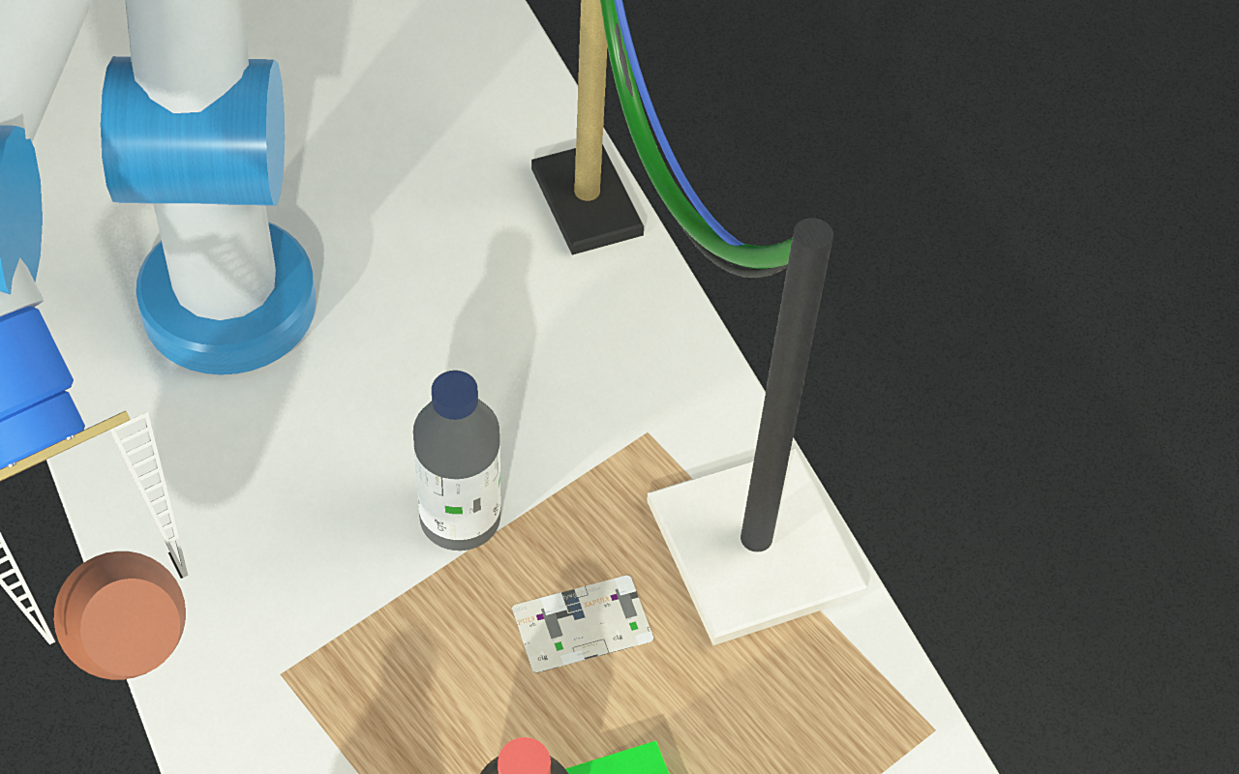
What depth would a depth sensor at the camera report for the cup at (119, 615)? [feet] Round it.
4 ft
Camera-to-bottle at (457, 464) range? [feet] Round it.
4 ft
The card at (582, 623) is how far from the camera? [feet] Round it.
5 ft
